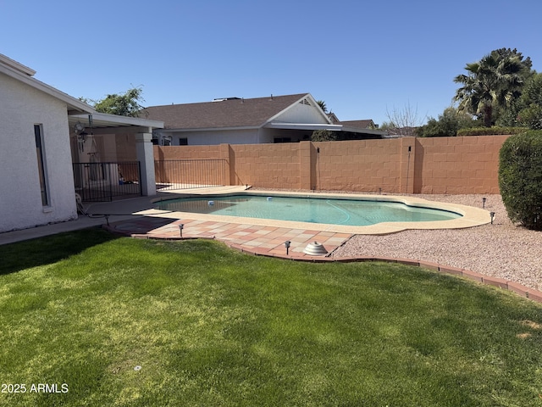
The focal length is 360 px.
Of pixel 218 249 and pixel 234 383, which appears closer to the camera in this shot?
pixel 234 383

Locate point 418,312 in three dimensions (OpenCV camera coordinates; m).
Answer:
(1.70, 1.25, 4.13)

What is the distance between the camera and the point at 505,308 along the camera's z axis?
4.20 m

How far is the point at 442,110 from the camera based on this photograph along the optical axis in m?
48.3

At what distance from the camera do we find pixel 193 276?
5340 mm

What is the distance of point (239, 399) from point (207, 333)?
3.51 ft

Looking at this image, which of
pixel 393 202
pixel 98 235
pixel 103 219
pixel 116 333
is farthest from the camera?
pixel 393 202

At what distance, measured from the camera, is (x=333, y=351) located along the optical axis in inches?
132

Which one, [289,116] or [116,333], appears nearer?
[116,333]

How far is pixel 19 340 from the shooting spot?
11.9 feet

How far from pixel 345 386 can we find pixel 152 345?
1.87m

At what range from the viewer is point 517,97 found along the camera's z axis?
96.0 feet

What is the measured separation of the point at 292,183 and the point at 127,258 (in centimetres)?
1155

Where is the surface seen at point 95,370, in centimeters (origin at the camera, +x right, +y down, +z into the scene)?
(-153, 145, 313)

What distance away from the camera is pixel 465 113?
3048cm

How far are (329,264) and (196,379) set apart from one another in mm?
3395

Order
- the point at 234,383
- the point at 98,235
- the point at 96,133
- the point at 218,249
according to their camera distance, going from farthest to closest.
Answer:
the point at 96,133 > the point at 98,235 > the point at 218,249 > the point at 234,383

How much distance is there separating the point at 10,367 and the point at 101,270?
253 centimetres

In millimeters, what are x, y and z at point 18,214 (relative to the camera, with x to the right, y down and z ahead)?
(-6079, 275, 8664)

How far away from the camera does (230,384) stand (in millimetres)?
2914

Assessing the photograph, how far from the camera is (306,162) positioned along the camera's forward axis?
16.5m

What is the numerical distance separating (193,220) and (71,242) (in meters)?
3.11
